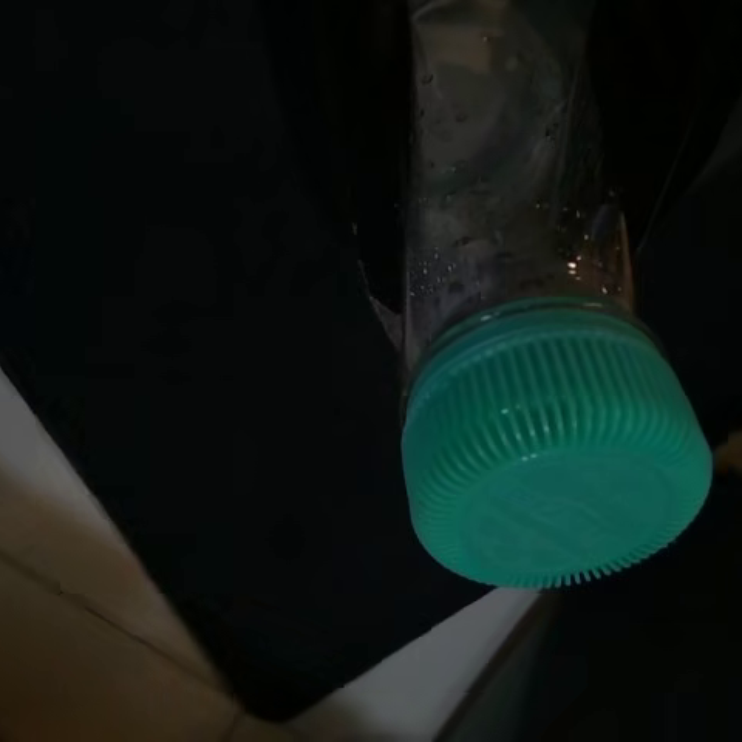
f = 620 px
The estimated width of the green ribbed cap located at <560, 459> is 3.3 centimetres.
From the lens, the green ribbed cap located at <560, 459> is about 6.3 centimetres away.
